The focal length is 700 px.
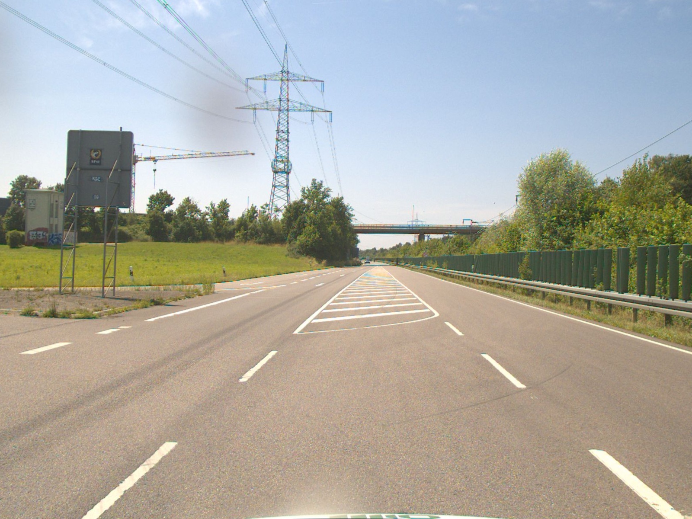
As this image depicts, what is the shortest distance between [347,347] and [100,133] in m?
15.6

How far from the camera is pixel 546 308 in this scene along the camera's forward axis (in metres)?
22.6

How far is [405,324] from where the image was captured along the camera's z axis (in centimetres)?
1681

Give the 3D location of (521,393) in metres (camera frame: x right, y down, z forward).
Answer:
(2.06, 1.49, 8.18)

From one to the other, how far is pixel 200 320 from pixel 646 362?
10.7 meters

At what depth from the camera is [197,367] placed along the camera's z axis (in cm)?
995

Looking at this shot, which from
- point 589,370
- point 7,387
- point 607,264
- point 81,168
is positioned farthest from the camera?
point 81,168

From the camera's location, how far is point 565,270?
2557cm

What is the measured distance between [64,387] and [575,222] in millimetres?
28582

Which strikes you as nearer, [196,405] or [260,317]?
[196,405]

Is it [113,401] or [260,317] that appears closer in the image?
[113,401]

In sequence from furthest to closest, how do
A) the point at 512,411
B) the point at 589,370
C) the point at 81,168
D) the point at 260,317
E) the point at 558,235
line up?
the point at 558,235 → the point at 81,168 → the point at 260,317 → the point at 589,370 → the point at 512,411

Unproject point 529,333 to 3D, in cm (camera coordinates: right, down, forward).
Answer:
(392, 151, 1494)

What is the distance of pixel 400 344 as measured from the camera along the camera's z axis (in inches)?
502

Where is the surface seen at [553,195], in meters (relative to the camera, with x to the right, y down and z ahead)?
(11.02, -3.25, 36.95)

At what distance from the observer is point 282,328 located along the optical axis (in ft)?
50.7

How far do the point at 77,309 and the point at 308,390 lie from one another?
11.9 m

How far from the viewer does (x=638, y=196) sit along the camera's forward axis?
2844 cm

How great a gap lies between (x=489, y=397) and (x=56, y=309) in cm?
1288

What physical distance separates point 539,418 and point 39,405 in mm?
5115

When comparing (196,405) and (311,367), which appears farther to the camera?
(311,367)

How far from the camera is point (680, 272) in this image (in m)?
16.2

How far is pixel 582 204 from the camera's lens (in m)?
36.0
